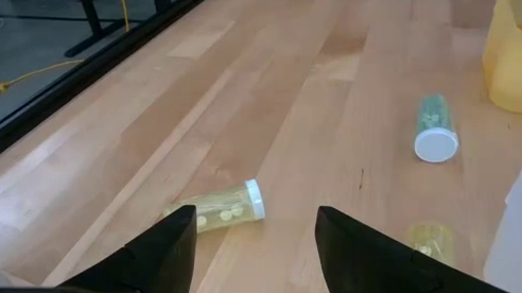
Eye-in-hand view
To be in line with the white cap located at (437, 143), the fingertips should slide 14.4 centimetres right.
In the pointing direction, the distance still to close between the jaws and the white cap located at (437, 143) is 14.5 centimetres.
